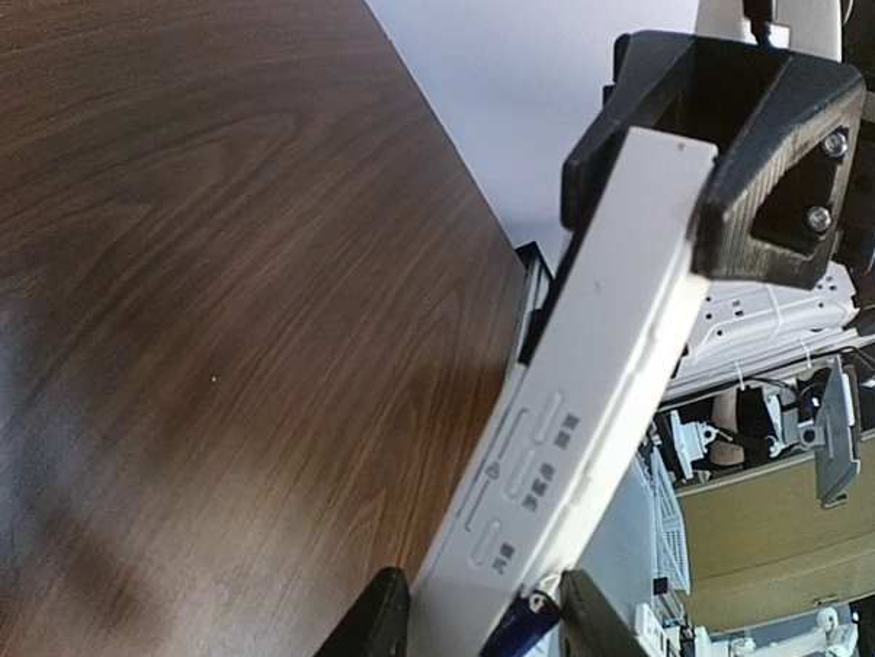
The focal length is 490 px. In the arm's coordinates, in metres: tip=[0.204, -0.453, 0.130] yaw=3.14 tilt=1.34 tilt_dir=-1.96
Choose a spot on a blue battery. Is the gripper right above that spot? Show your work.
Blue battery: pixel (534, 614)
Spot straight below the gripper: (198, 593)
Offset right in the picture ~ -0.002 m
Offset up in the picture ~ -0.006 m
Picture right, in the arm's axes = (cos(yaw), sin(yaw)) = (cos(3.14), sin(3.14)) = (-1.000, 0.002)
Picture up, in the arm's axes = (-sin(yaw), cos(yaw)) = (-0.002, -1.000)
Move = offset right * picture right + offset up * picture up = -0.002 * (-1.000, 0.002) + (-0.006) * (-0.002, -1.000) = (0.002, 0.006) m
New position = tip + move = (0.204, -0.453) + (0.002, 0.006) = (0.206, -0.447) m
Distance to move = sqrt(0.002**2 + 0.006**2) = 0.006 m
Lined up (within 0.02 m)? 0.006 < 0.02, so yes
